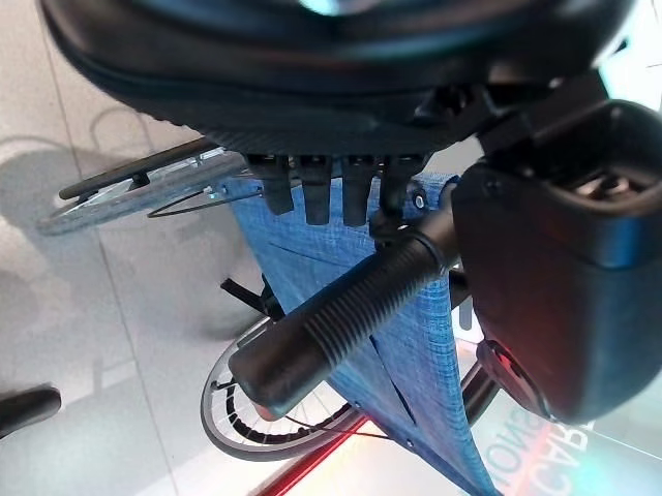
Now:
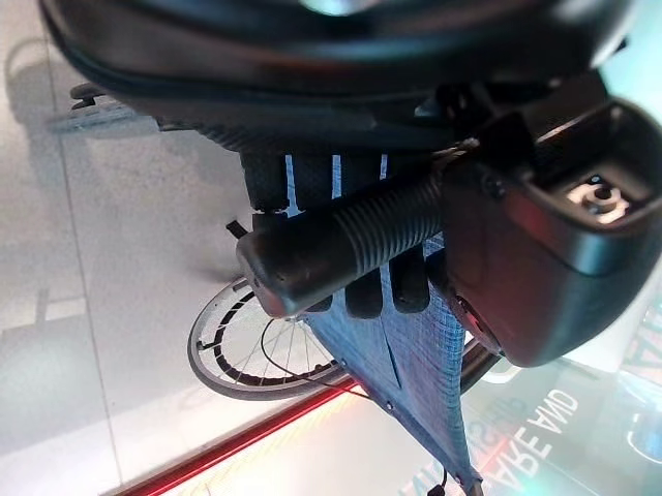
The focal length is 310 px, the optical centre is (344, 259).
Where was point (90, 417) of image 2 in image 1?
[154, 473]
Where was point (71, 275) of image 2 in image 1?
[119, 341]
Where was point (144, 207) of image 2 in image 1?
[173, 267]
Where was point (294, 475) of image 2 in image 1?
out of view
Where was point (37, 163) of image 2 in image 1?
[76, 248]
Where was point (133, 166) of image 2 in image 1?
[159, 233]
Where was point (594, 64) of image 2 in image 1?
on the gripper
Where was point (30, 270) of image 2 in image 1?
[83, 344]
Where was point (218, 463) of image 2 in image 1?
out of view
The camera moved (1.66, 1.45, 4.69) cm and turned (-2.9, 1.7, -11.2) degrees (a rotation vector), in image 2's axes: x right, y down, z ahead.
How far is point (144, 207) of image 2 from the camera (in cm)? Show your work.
In image 1: (173, 267)
Lens distortion: small
With the camera's turn undone = (173, 267) rotated by (2.9, -1.7, 11.2) degrees = (164, 216)
Shift in x = 164 - 144 = 20 px
Pixels from centre = 164 - 344 = -180 px
Depth = (focal length × move right - pixels from centre × move ahead) / shift = (310 × 1.66 - (-180) × 4.69) / 20 = (514.6 - (-844.2)) / 20 = 1358.8 / 20 = 67.9 cm
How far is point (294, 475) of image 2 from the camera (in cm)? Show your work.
In image 1: out of view, so can't triangulate
Depth ≈ 103.0 cm
